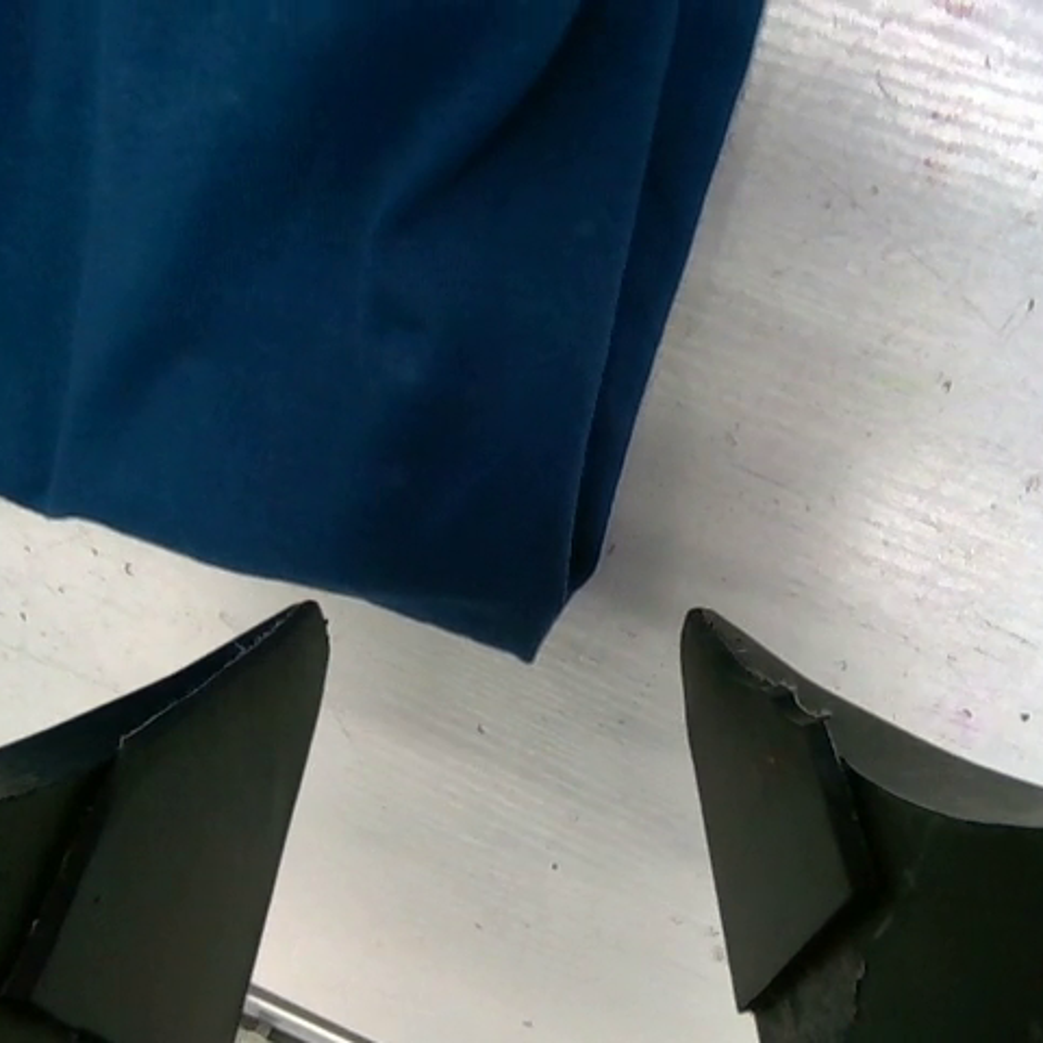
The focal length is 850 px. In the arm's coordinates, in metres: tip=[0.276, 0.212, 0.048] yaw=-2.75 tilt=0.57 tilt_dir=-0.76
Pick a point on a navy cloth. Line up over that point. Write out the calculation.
Navy cloth: pixel (279, 287)
Where the gripper would land: (534, 577)
Gap right in the picture ≈ -0.047 m
Gap up in the picture ≈ 0.055 m
Picture right, in the arm's axes = (cos(yaw), sin(yaw)) = (cos(-2.75), sin(-2.75)) = (-0.924, -0.382)
Picture up, in the arm's axes = (-sin(yaw), cos(yaw)) = (0.382, -0.924)
Move = gap right * picture right + gap up * picture up = -0.047 * (-0.924, -0.382) + 0.055 * (0.382, -0.924) = (0.064, -0.033) m
Goal = tip + move = (0.276, 0.212) + (0.064, -0.033) = (0.340, 0.179) m
Distance to move = sqrt(0.064^2 + (-0.033)^2) = 0.072 m
Lined up before the move (within 0.02 m)? 0.072 >= 0.02, so no
